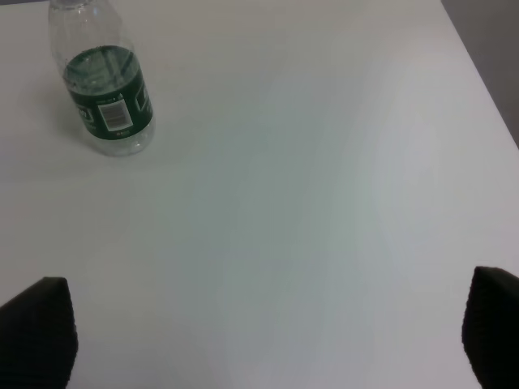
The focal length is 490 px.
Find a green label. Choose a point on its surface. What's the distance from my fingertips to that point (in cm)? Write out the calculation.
Where the fingertips would meet: pixel (276, 322), depth: about 12.0 cm
Green label: pixel (116, 109), depth: about 38.9 cm
Forward = object depth - fingertip depth = 38.9 - 12.0 = 26.9 cm
Right of the fingertips: about -11.6 cm
Down from the fingertips: about -10.0 cm
Straight-line distance = sqrt(forward^2 + right^2 + down^2) = sqrt(26.9^2 + (-11.6)^2 + (-10.0)^2) = 31.0 cm
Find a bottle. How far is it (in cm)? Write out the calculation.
Location: (94, 56)
Edges: (67, 86), (137, 60)
Apparent size = sqrt((137 - 67)^2 + (86 - 60)^2) = 75 px
Physical size: about 5.7 cm
Distance from the camera = focal length * physical size / apparent size = 490 * 5.7 / 75 = 37.2 cm
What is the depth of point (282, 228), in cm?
39.2
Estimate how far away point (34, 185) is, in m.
0.422
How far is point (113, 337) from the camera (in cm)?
34.2
